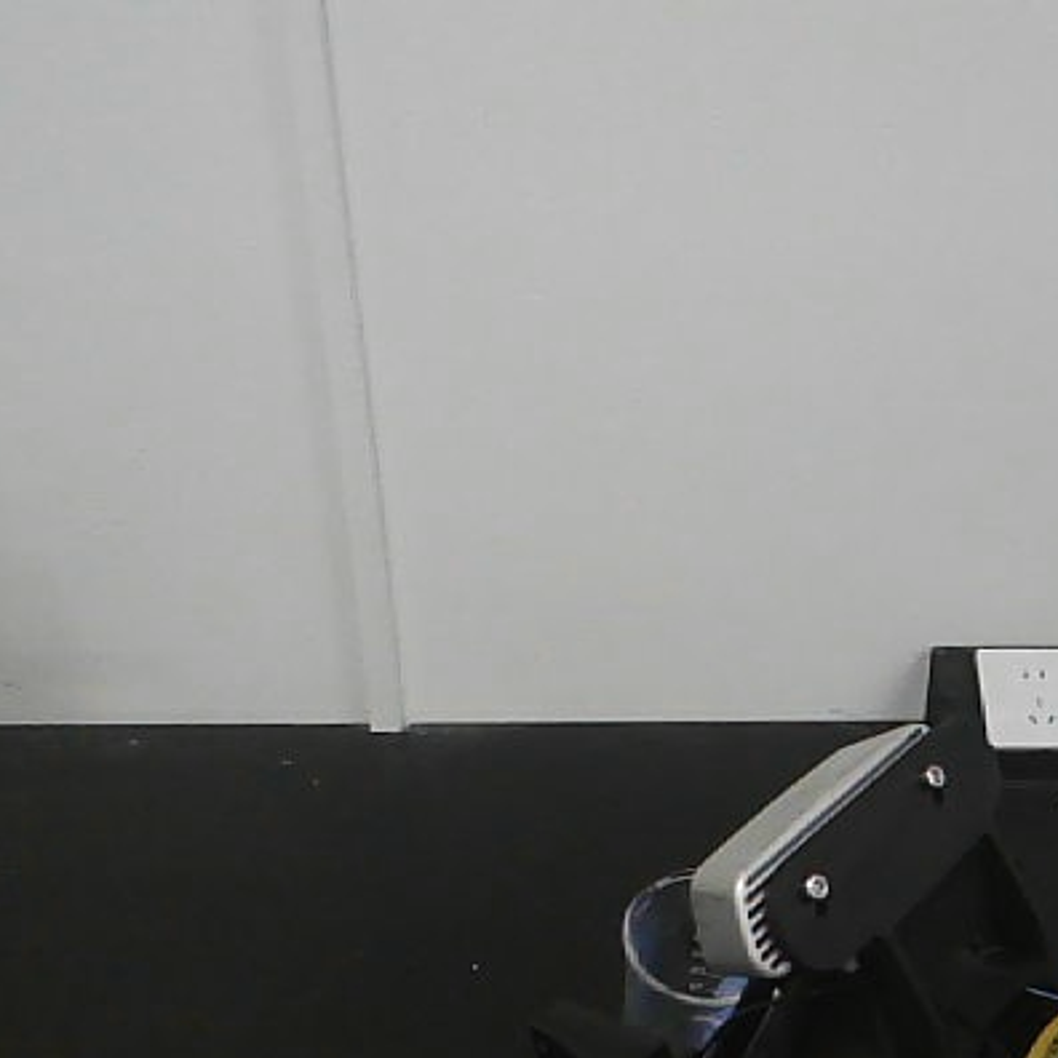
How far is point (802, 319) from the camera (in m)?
0.935
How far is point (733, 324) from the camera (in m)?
0.937
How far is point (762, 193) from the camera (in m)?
0.899
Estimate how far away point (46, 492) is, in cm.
99.1
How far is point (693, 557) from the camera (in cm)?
101.3
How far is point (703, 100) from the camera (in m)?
0.874
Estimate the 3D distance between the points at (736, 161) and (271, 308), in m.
0.344
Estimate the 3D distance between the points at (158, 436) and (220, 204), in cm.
17.9
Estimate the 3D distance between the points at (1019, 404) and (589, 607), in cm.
35.9
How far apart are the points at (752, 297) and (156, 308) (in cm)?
42.4
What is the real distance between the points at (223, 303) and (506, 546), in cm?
26.3
